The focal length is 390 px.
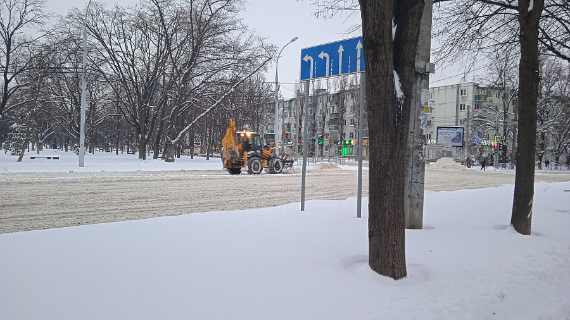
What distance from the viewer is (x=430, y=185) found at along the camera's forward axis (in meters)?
18.9

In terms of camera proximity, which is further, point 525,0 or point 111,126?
point 111,126

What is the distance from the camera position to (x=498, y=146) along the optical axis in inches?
1795

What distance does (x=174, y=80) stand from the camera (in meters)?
30.5

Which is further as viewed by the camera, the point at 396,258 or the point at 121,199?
the point at 121,199

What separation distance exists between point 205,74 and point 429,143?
4960cm

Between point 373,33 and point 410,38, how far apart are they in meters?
0.45

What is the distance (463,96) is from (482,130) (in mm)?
12212

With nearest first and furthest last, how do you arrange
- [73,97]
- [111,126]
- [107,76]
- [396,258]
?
[396,258], [107,76], [73,97], [111,126]

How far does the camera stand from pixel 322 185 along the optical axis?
17547mm

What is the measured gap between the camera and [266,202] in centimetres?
1122

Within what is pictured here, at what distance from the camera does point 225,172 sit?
2497 centimetres

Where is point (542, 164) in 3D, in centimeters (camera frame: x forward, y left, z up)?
(4403, -2918, -47)

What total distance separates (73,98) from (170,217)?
42974mm

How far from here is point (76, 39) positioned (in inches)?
1169

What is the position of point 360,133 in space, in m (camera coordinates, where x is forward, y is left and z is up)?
(7.68, -1.48, 0.52)

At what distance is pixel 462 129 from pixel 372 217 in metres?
45.7

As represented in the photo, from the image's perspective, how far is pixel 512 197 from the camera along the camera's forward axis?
1294cm

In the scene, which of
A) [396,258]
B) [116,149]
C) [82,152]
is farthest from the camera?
[116,149]

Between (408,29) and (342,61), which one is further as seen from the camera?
(342,61)

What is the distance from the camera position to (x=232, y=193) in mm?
13227

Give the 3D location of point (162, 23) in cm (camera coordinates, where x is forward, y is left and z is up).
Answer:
(3034, 957, 1071)

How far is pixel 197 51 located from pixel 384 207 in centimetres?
2794
